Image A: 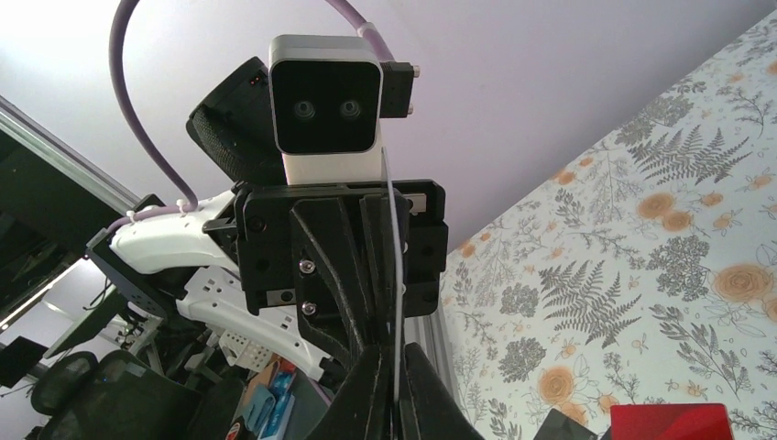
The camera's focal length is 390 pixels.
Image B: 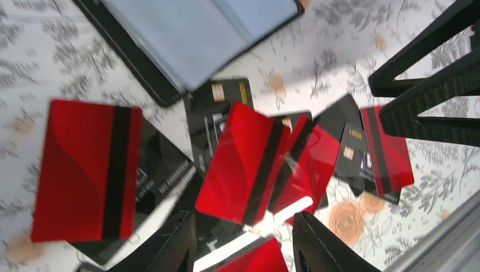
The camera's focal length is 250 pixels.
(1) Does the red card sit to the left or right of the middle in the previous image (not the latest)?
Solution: right
